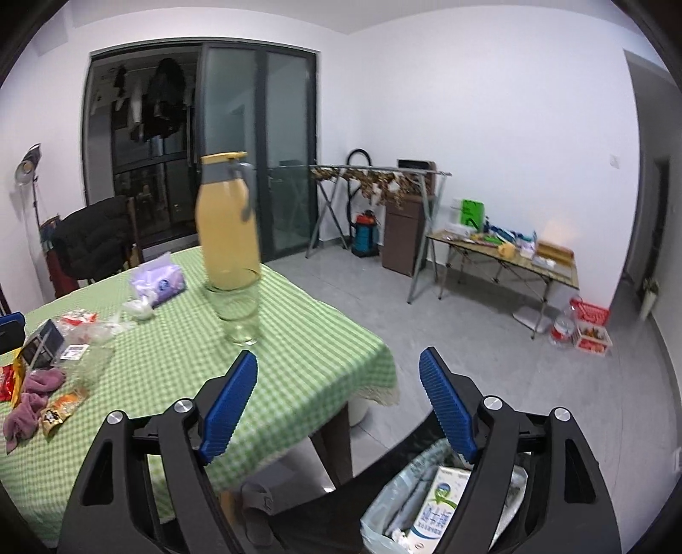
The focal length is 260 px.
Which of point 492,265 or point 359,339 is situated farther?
point 492,265

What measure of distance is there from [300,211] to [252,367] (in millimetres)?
2790

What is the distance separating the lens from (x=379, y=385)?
1.406 ft

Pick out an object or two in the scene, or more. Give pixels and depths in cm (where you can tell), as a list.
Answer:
- carton (435, 507)
- trash bag (397, 503): 31.7 cm

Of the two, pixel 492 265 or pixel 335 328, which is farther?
pixel 492 265

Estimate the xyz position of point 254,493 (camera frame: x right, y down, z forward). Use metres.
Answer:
(-0.303, 0.752, 0.674)

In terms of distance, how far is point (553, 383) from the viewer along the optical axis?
1054 mm

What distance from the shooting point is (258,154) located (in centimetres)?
216.3

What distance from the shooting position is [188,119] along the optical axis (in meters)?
2.356

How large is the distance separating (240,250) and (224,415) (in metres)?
0.516

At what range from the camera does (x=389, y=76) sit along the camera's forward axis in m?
1.974

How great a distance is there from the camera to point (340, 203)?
9.520ft

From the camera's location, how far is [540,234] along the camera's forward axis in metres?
1.562

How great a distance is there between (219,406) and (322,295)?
6.487ft

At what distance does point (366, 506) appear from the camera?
1.352 ft

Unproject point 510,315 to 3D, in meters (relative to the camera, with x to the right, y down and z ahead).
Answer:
(1.294, 0.253, 1.681)

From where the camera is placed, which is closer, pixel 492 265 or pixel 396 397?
pixel 396 397

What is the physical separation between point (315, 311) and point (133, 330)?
386 millimetres
